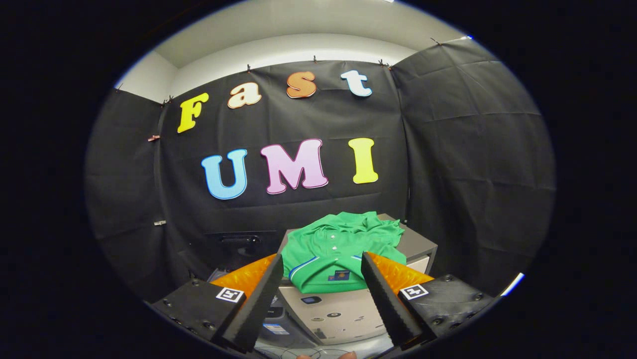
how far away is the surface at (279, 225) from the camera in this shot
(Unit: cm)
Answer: It's 91.1 cm away.
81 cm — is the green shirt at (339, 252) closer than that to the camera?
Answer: yep
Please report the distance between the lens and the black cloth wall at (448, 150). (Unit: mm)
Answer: Maybe 660 mm.
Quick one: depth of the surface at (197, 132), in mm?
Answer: Around 804 mm.
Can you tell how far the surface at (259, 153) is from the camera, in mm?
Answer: The depth is 878 mm.
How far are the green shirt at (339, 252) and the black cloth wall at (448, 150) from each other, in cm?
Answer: Somewhere around 81.1 cm.
